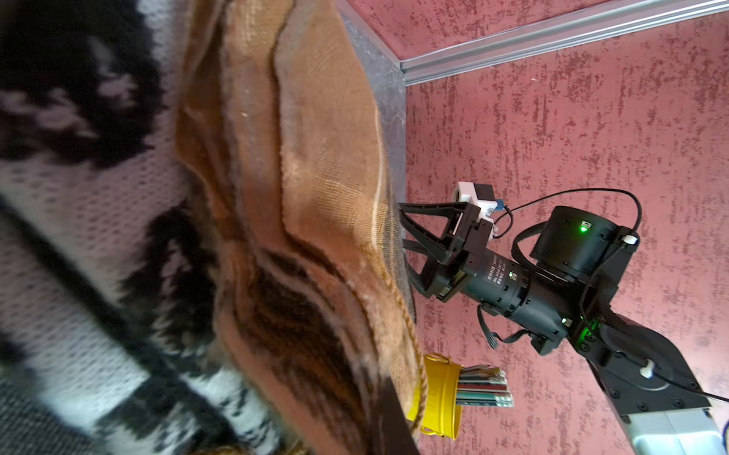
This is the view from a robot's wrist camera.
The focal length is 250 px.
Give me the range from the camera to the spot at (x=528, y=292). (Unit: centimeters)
~26.4 centimeters
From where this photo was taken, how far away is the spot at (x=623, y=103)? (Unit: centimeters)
~37.3 centimeters
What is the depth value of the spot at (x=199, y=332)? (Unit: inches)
~3.6 inches
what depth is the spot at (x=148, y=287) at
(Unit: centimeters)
~8.0 centimeters
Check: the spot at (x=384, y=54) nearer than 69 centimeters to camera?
Yes
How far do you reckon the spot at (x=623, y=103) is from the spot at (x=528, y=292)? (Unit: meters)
~0.331 meters
